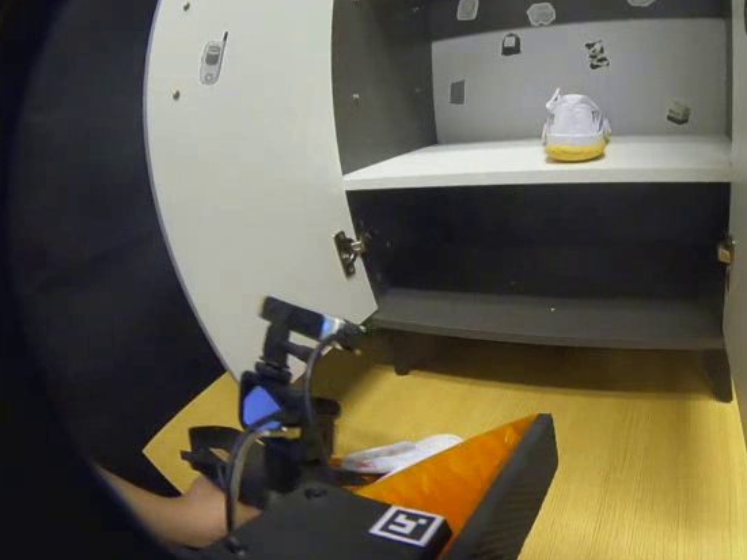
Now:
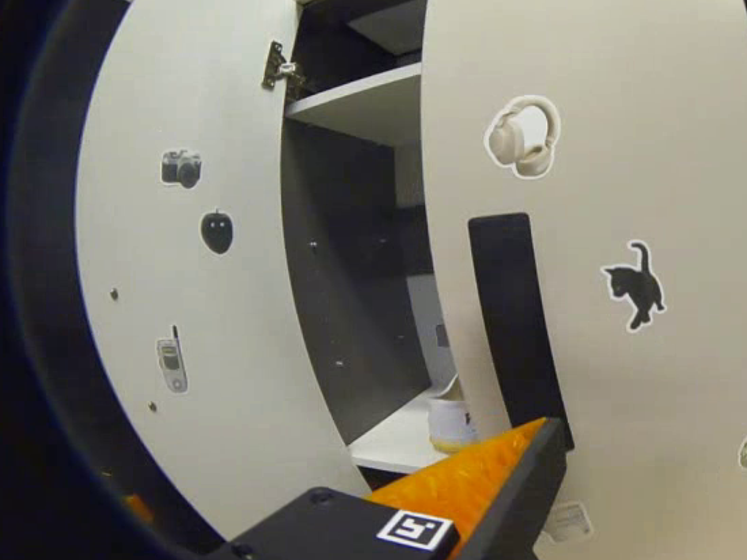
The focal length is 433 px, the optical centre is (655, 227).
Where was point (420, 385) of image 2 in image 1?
[426, 138]
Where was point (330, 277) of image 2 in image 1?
[365, 28]
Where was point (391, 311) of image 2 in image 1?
[412, 68]
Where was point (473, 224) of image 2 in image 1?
moved
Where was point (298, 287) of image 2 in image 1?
[337, 26]
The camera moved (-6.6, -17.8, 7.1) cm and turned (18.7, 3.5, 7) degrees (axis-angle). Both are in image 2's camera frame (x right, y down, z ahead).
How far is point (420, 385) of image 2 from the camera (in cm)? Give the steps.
Match in image 1: (426, 138)
Lens distortion: too large to triangulate
Depth by eye ≈ 57.3 cm
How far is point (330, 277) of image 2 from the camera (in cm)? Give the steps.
Match in image 1: (365, 28)
Lens distortion: too large to triangulate
Depth by eye ≈ 41.4 cm
